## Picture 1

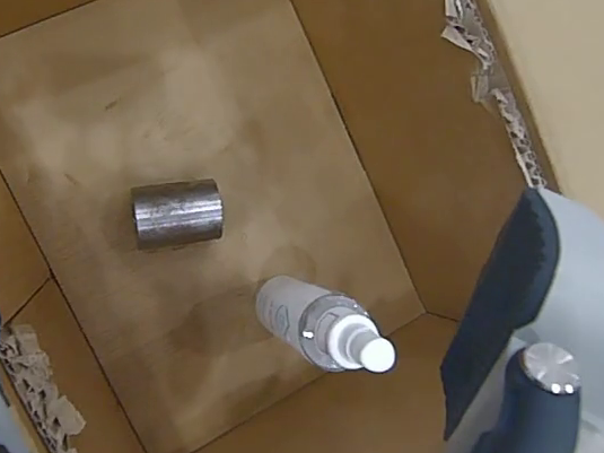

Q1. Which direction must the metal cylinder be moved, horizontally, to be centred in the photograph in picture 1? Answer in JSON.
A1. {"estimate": "right"}

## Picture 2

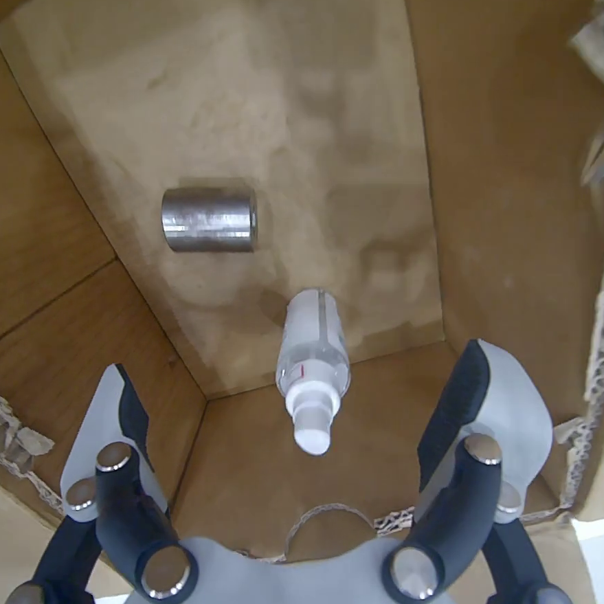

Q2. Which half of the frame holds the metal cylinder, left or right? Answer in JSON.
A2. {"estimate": "left"}

